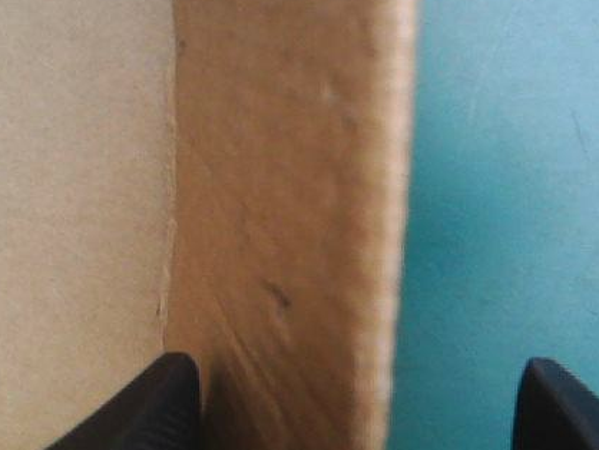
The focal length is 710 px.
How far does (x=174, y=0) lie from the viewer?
163 mm

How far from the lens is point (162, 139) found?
0.172 m

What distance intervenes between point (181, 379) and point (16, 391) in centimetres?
9.9

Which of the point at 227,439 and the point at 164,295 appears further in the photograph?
the point at 164,295

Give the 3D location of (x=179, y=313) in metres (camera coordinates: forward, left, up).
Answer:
(0.164, 0.027, -0.020)

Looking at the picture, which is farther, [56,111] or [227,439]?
[56,111]

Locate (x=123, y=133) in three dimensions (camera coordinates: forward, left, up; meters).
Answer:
(0.172, 0.042, 0.022)

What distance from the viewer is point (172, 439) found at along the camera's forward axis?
4.21 inches

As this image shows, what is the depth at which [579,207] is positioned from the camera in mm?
166

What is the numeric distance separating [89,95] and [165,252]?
0.041 meters

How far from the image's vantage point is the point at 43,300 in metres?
0.184

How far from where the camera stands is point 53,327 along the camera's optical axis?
0.185m

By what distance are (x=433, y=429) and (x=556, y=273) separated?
5.2cm

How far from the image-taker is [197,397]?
4.73 inches

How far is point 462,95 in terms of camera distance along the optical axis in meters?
0.163

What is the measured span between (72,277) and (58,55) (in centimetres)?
5.4

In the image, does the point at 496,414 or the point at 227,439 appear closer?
the point at 227,439

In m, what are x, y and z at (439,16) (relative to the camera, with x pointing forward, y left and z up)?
(0.159, -0.032, 0.047)

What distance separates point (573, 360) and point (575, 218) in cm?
3.7

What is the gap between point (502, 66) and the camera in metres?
0.160

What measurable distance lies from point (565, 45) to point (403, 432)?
104 mm
